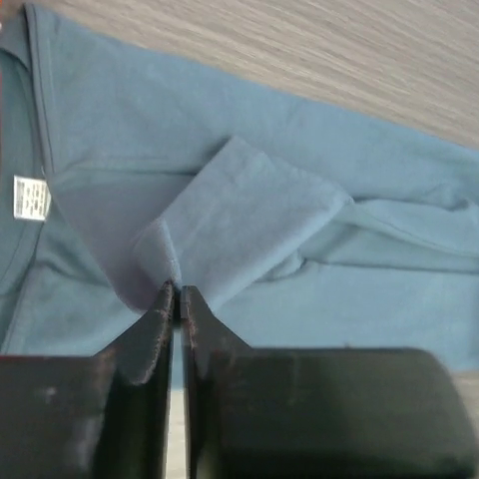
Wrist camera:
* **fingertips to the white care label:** 0.152 m
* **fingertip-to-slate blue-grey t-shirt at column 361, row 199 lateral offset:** right 0.160 m
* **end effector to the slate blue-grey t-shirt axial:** 0.171 m
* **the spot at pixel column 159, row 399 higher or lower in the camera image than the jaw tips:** lower
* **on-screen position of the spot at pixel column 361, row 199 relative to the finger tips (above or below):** above
